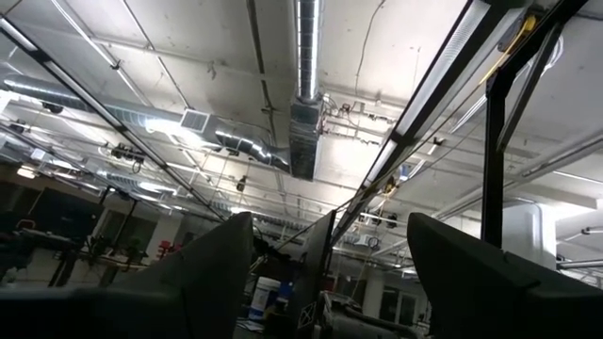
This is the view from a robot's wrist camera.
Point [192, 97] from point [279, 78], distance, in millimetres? around 1371 millimetres
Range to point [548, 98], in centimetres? around 246.0 centimetres
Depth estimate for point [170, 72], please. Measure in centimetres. around 352.5 centimetres
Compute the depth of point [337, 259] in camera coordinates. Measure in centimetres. around 523.4 centimetres
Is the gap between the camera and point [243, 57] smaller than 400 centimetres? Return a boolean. true
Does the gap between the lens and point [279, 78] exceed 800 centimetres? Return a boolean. false
